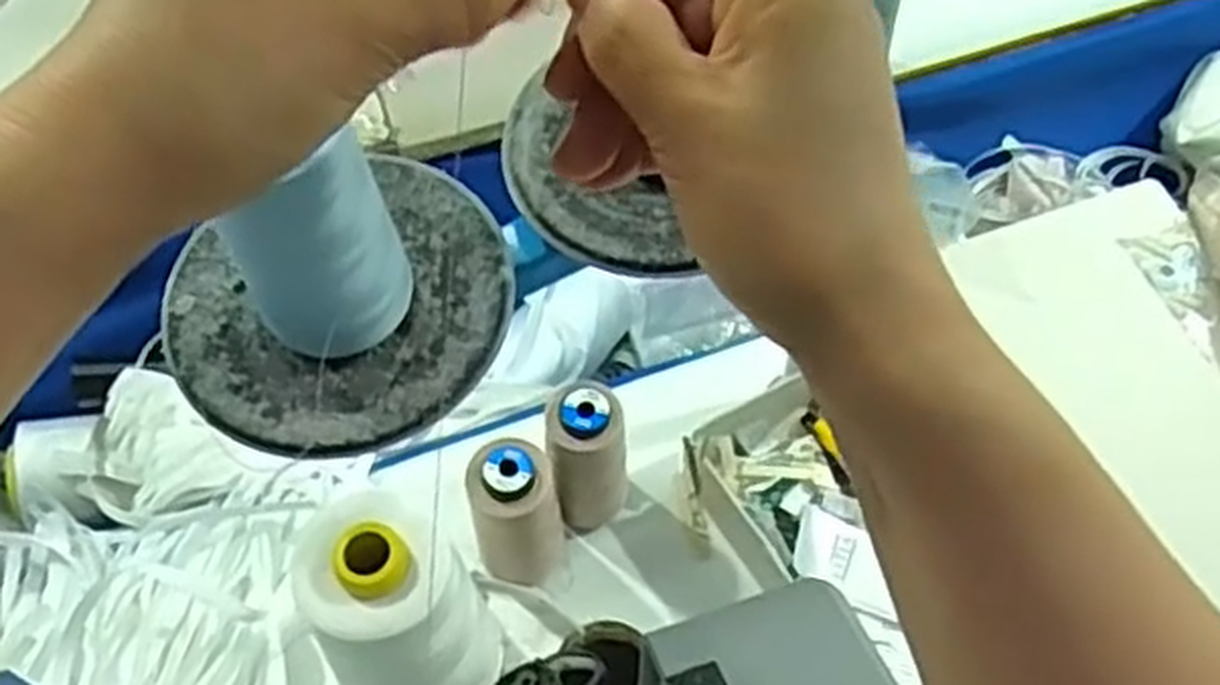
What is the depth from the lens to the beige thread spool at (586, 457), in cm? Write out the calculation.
Edges: (581, 381), (592, 531)
True span parallel to the image plane ≈ 8.6 cm
Apparent span = √((592 − 581)² + (531 − 381)²) = 150 px
Focal length ≈ 1170 px
Depth = focal length × true span / apparent span = 1170 × 8.6 / 150 = 67.1 cm
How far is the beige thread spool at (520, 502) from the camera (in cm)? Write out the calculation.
Edges: (499, 438), (531, 586)
True span parallel to the image plane ≈ 8.4 cm
Apparent span = √((531 − 499)² + (586 − 438)²) = 151 px
Depth = focal length × true span / apparent span = 1170 × 8.4 / 151 = 65.1 cm
